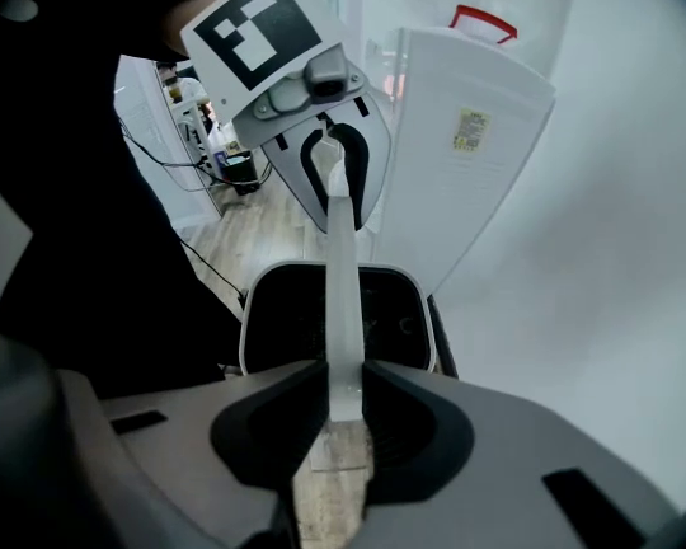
Looking at this photo, what's the depth of pixel [530, 270]? (Unit: millimetres)
Answer:
298mm
Along the optical axis, what's the offset from pixel [283, 170] to pixel [442, 324]? (Unit: millimetres)
Answer:
546mm
Please tell me the depth of pixel [471, 285] as seen from the camera. (Unit: millimetres)
Answer:
502mm
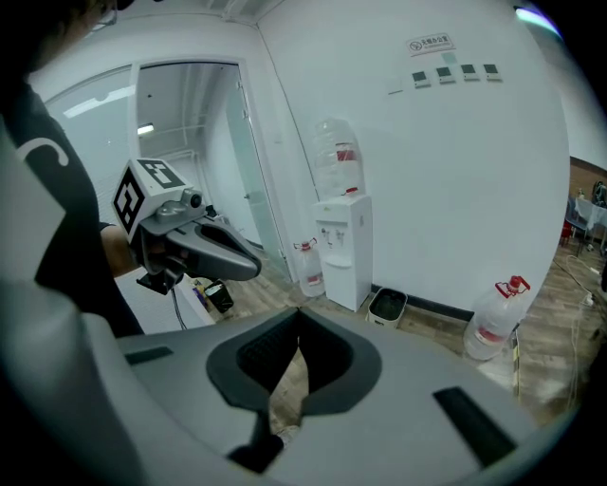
Looking at this photo, what's the depth of pixel [418, 235]? (Unit: millimetres)
Answer:
754mm
Along the optical axis, what's the offset from pixel [332, 259] to pixel [207, 177]? (Unit: millimetres)
Answer:
2612mm
Please tell me the depth of pixel [254, 211] as seen from the camera. (Unit: millimetres)
Answer:
1779mm
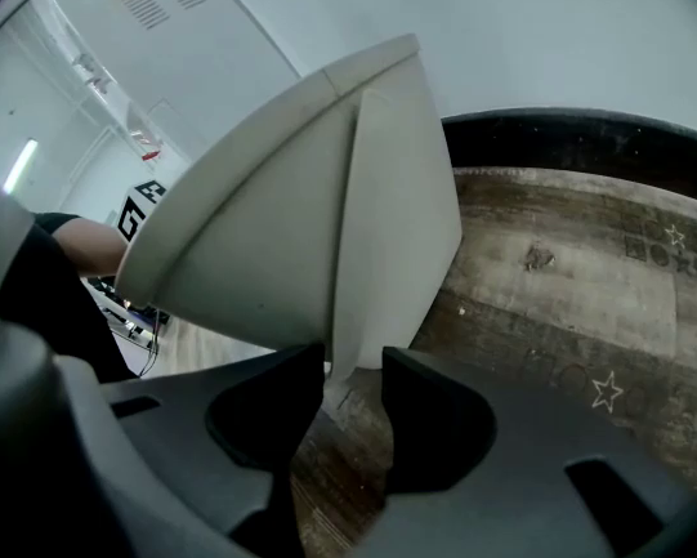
Looking at this photo, what's the depth of pixel [437, 132]? (Unit: millimetres)
Answer:
112mm
Please tell me the depth of pixel [504, 218] as seen from the camera. (Unit: millimetres)
Answer:
208mm
